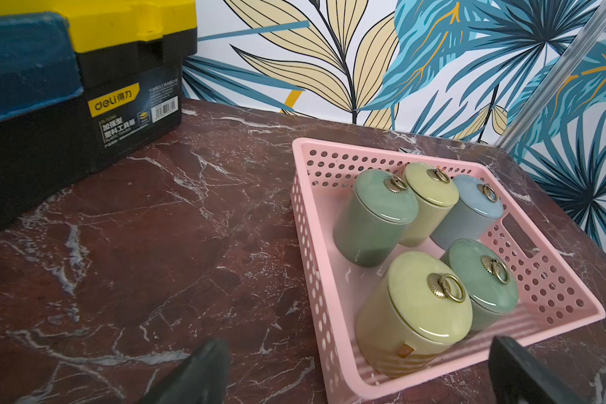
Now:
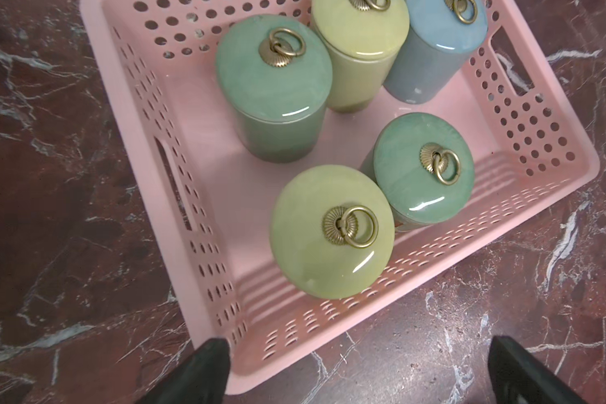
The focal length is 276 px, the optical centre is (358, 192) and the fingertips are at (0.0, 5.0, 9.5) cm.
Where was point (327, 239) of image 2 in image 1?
[432, 290]
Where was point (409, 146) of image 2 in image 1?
[473, 255]
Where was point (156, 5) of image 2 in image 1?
[320, 154]
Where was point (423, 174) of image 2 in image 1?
[485, 273]
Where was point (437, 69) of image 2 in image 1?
[472, 227]
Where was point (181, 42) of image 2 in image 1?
[325, 178]
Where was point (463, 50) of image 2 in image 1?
[491, 216]
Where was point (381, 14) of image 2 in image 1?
[445, 184]
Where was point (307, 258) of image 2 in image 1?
[416, 301]
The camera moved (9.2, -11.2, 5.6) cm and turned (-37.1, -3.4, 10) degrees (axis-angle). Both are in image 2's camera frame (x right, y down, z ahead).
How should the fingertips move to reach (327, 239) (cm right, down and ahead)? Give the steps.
In image 1: (432, 290)
Lens distortion: small
Corrected for the turn = (432, 290) rotated by (37.1, 3.4, -10) degrees = (451, 89)
Shift in y = 89 - 239 = -150 px
Pixels from centre = 89 - 192 = -103 px
Depth = (focal length * move down - pixels from centre * move ahead) / shift = (276 * (-11.2) - (-103) * 5.6) / (-150) = (-3091.2 - (-576.8)) / (-150) = -2514.4 / (-150) = 16.8 cm
Right of the camera ~ -1.8 cm
Down from the camera ~ 2.7 cm
Offset = (right, down, depth) - fingertips = (-1.8, 2.7, 16.8) - (0.0, 5.0, 9.5) = (-1.8, -2.3, 7.3) cm
If I closed now, would that point be between the fingertips? no
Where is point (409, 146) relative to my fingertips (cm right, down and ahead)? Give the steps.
In image 1: (473, 255)
Lens distortion: small, but non-square pixels can throw off triangulation
Depth ~ 19.4 cm
Right of the camera ~ 3.6 cm
Down from the camera ~ -3.0 cm
Offset = (right, down, depth) - fingertips = (3.6, -3.0, 19.4) - (0.0, 5.0, 9.5) = (3.6, -8.0, 9.9) cm
If I closed now, would that point be between the fingertips? no
